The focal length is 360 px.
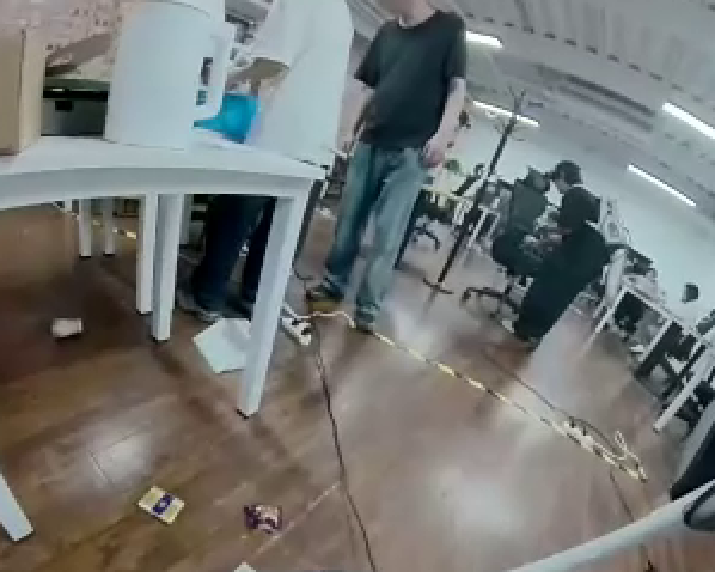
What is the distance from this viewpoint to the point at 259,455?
3.050 feet

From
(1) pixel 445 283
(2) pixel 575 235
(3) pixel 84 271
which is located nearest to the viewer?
(3) pixel 84 271

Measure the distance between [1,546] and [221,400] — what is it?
30.03 inches

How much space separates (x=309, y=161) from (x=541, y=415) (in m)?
1.687

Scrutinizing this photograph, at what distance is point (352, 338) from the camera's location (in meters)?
1.806

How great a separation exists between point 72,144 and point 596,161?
641.9 cm

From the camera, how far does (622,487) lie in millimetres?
1476

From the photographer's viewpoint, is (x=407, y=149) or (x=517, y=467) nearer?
(x=517, y=467)

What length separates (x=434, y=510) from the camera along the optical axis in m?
0.960

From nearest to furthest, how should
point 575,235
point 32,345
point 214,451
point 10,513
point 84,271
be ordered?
point 10,513
point 214,451
point 32,345
point 84,271
point 575,235

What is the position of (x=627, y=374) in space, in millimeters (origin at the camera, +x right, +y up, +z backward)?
(2953, -765, -3446)

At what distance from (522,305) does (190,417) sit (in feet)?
8.899

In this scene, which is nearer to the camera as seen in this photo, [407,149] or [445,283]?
[407,149]

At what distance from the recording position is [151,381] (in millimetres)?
1051

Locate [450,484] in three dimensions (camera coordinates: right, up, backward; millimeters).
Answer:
(338, -654, -1091)

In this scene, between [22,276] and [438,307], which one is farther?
[438,307]

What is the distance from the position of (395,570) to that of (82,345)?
128.7 centimetres

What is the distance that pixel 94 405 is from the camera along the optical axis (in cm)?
87.0

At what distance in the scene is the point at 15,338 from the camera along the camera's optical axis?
98.7 centimetres

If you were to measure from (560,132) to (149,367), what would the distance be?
6.299m

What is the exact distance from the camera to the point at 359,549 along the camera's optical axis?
29.73 inches

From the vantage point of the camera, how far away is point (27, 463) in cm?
61.4

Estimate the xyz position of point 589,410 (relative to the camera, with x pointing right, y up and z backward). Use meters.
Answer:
(1.576, -0.731, -2.141)
